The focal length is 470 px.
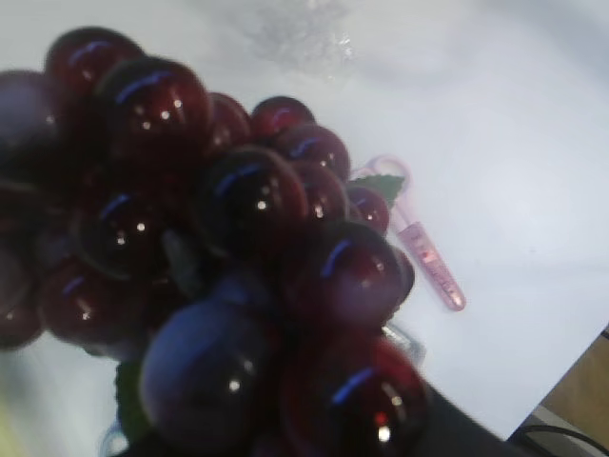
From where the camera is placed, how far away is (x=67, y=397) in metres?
0.270

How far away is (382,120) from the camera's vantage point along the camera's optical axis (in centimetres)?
35.9

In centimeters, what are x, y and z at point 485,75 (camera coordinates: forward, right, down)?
(39.2, 15.0, -11.4)

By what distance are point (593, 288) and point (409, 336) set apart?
0.162 metres

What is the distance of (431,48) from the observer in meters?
0.385

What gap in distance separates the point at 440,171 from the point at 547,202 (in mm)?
95

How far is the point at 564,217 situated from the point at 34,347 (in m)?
0.386

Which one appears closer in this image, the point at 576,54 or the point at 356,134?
the point at 356,134

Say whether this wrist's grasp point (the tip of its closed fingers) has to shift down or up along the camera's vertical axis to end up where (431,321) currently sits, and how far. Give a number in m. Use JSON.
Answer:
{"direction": "down", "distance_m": 0.045}

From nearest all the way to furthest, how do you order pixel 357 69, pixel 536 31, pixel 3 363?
pixel 3 363 → pixel 357 69 → pixel 536 31

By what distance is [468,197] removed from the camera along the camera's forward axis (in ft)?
1.186

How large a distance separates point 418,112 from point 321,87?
0.080 metres

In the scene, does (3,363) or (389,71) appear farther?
(389,71)

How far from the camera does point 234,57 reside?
342 mm

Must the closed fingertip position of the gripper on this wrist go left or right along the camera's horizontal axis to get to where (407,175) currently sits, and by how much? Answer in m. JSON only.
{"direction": "right", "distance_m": 0.075}

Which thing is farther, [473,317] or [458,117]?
[458,117]

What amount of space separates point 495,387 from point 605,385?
1.041 meters

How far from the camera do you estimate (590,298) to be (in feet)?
1.205

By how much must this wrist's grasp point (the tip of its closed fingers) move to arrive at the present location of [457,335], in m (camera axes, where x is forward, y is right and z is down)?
(0.214, 0.106, 0.055)

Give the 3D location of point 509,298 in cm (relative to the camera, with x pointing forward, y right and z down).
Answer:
(35.1, 15.2, 6.4)

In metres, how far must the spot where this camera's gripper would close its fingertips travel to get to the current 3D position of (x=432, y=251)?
0.240

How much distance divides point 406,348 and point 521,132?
8.03 inches

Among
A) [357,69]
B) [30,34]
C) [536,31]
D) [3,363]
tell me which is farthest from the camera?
[536,31]

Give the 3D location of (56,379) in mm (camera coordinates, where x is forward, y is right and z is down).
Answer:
(271, -142, 95)

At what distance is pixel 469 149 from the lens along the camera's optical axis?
372 mm

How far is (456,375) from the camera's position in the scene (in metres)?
0.328

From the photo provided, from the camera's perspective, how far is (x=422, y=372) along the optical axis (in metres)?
0.323
